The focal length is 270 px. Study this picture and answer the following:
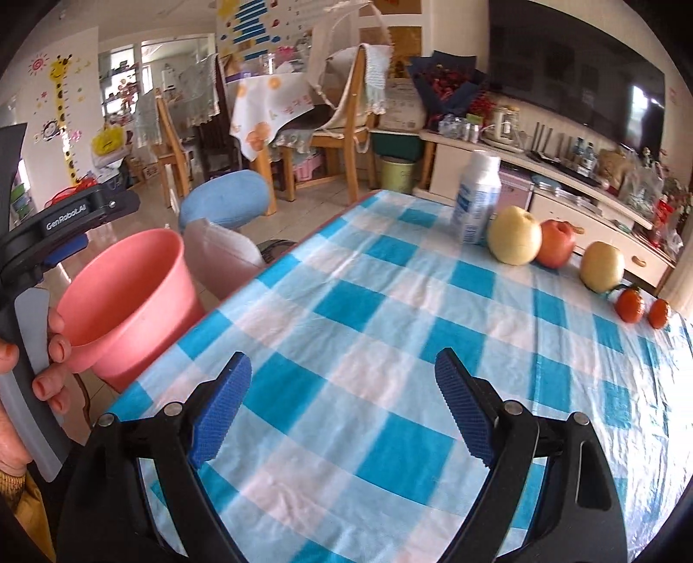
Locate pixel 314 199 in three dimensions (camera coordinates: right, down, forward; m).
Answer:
(-0.170, -0.510, 1.574)

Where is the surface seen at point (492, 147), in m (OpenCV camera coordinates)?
(0.745, -0.671, 1.042)

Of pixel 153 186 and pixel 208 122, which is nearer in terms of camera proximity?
pixel 208 122

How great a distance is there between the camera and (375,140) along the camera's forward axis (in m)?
1.389

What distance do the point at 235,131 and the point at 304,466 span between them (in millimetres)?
1278

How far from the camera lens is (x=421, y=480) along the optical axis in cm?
13.8

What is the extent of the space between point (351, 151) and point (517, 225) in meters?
1.117

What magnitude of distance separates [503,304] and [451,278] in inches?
2.79

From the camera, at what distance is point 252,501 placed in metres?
0.125

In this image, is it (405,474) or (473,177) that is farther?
(473,177)

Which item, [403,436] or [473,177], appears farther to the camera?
[473,177]

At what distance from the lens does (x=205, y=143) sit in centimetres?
127.7

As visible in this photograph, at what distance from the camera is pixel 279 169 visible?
4.997 feet

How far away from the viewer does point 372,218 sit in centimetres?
40.8

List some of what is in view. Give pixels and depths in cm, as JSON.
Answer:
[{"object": "blue-and-white checked tablecloth", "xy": [390, 325], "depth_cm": 24.6}, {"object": "red apple", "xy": [556, 245], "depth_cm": 28.3}, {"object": "white bottle", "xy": [477, 199], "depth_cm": 30.7}, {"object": "bucket", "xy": [130, 303], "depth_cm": 31.9}]

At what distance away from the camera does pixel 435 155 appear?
1.203 meters

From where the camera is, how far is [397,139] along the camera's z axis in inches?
51.55

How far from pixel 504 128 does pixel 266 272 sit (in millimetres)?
1358
